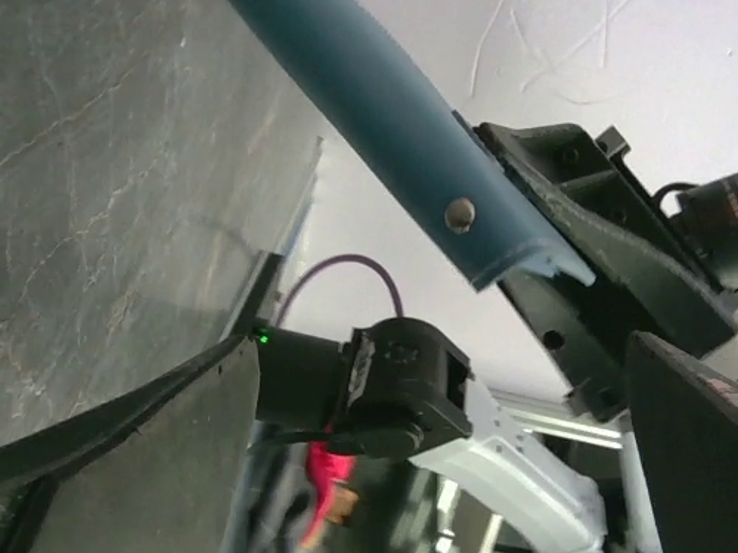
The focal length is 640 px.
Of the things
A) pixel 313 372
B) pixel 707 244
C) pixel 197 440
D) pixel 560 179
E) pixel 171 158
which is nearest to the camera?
pixel 197 440

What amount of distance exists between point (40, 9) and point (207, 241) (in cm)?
17.5

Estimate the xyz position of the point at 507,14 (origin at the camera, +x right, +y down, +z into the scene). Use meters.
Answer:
(0.128, -0.243, 0.575)

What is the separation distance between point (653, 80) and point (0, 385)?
23.81 inches

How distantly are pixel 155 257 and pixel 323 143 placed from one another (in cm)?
47.8

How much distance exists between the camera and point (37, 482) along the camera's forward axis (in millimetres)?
74

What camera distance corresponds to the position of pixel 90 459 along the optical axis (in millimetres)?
84

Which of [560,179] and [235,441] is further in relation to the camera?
[560,179]

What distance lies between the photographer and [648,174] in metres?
0.637

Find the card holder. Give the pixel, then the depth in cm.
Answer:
(372, 74), 13.8 cm

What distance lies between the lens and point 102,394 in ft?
0.683

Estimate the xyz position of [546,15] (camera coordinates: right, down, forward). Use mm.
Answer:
(165, -242, 571)

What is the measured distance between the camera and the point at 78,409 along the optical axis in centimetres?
19.3

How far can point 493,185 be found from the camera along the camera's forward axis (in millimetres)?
138

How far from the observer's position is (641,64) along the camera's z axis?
58.1 cm

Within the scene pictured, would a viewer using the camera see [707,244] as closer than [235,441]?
No

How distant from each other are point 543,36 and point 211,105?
1.431 ft

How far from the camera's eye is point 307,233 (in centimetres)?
74.1
